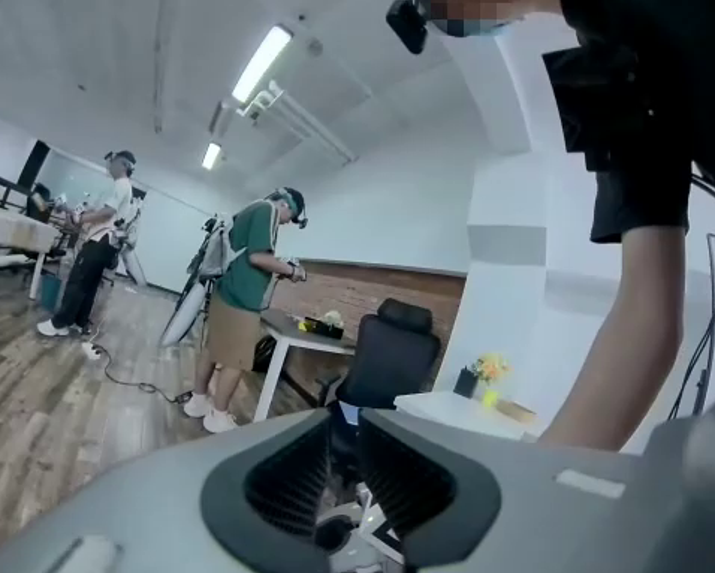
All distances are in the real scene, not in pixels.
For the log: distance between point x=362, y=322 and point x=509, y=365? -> Approximately 0.88 m
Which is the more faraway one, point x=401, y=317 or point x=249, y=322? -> Point x=401, y=317
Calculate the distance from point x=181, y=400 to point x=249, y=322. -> Approximately 0.78 m
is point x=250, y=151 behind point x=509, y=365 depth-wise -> Yes
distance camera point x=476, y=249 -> Approximately 1.21 m
